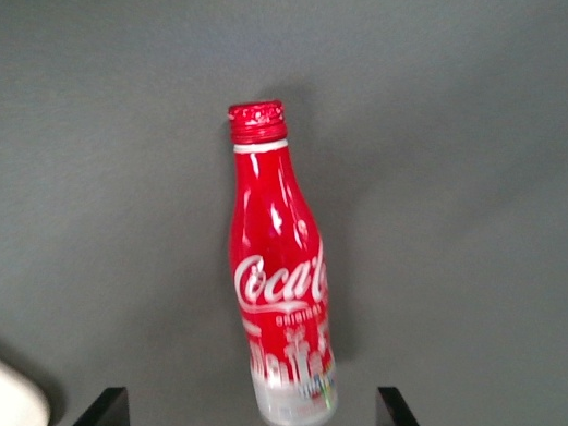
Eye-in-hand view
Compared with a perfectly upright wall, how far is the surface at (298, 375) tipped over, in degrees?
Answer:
80°
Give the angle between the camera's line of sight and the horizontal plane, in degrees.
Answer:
73°
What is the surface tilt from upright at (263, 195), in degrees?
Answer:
73°
